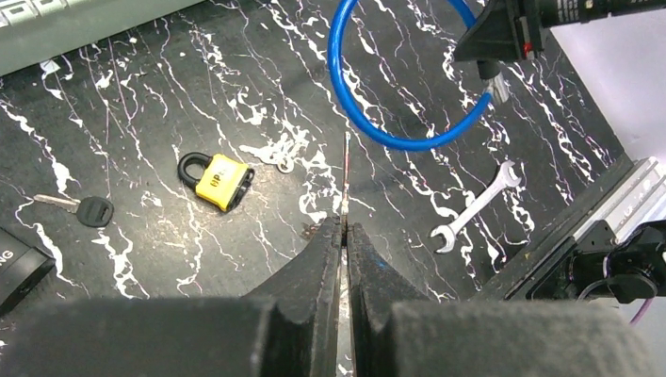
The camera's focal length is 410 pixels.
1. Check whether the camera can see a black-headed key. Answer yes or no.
Yes
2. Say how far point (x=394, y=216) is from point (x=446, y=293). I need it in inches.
Roughly 4.5 inches
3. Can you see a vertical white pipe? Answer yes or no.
No
